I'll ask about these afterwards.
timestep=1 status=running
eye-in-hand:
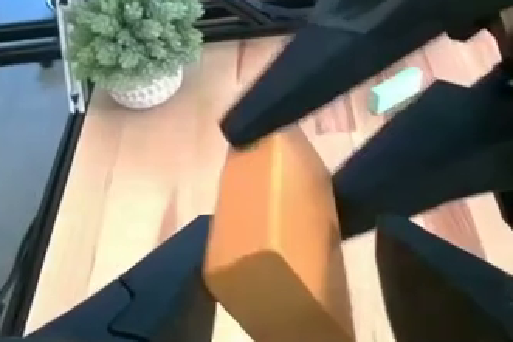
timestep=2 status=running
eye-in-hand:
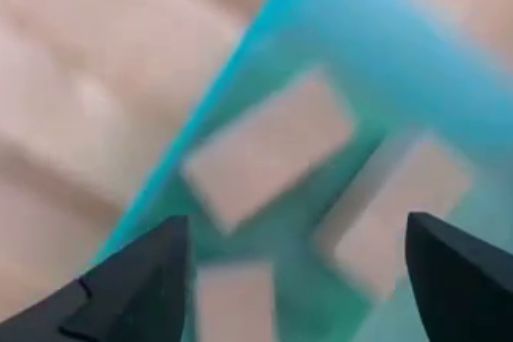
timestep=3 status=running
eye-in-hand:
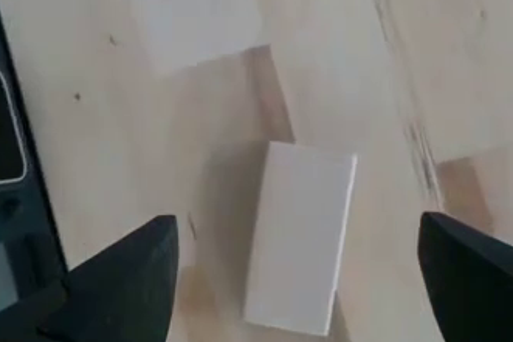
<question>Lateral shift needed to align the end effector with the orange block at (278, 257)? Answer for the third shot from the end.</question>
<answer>Left 0.7 cm</answer>
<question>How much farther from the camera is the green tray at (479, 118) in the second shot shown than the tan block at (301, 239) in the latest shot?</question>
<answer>7.0 cm</answer>
